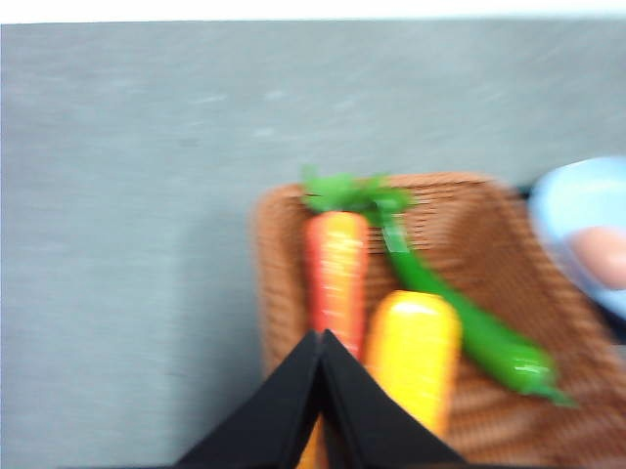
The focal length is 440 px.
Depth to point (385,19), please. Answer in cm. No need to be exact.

70

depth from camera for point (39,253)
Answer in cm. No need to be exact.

35

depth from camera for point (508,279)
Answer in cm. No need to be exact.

32

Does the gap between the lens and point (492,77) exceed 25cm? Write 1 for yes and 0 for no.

1

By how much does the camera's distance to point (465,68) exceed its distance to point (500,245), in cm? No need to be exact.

28

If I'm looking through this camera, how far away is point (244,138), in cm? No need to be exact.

48

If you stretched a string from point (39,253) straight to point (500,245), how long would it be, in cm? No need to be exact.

36

